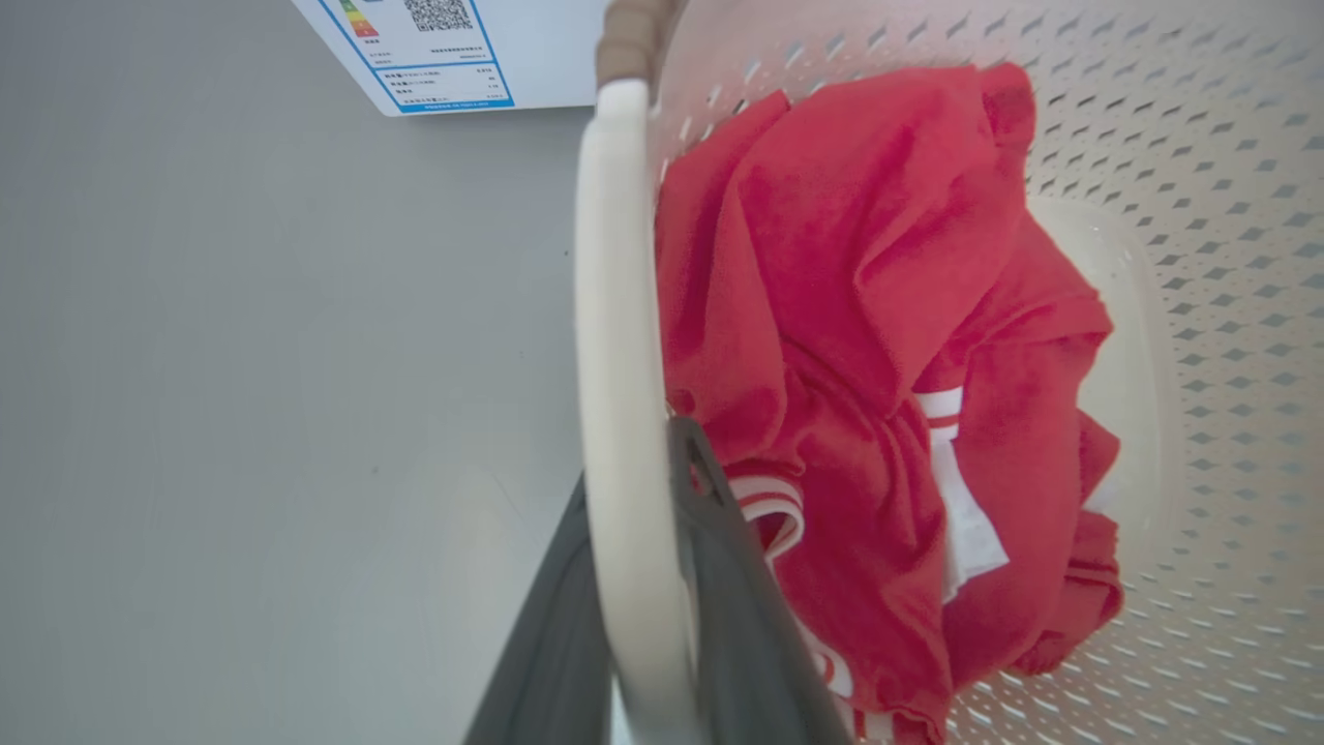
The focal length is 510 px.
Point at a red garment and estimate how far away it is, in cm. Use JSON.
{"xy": [866, 280], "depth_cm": 13.0}
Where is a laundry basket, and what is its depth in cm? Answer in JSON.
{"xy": [1174, 184], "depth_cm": 18.5}
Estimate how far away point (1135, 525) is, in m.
0.204
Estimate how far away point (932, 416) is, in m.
0.149
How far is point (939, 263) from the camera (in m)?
0.132
